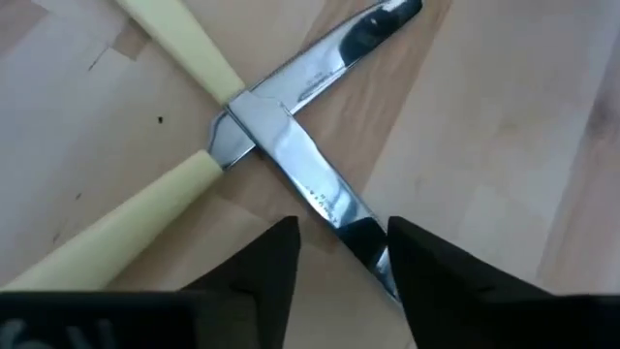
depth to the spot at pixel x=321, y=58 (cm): 11
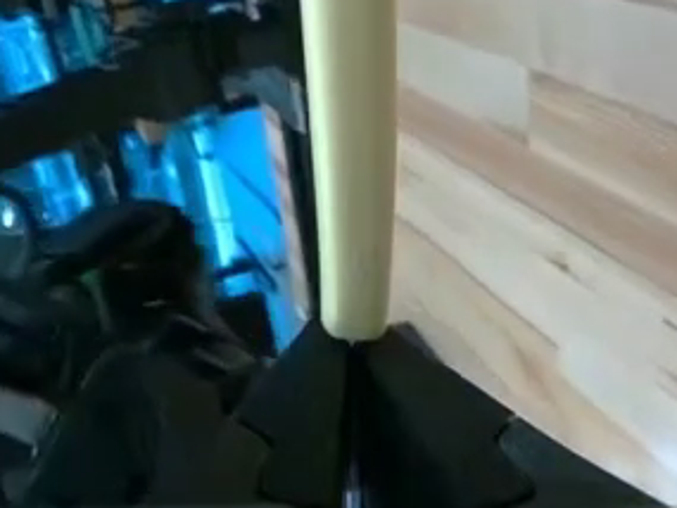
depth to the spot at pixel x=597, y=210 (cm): 38
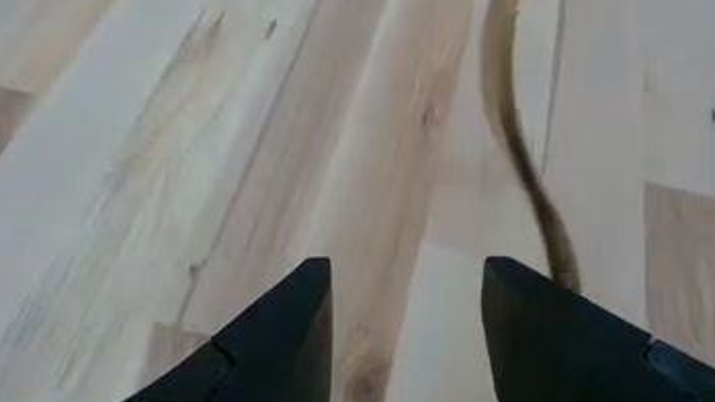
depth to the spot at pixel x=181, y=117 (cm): 29
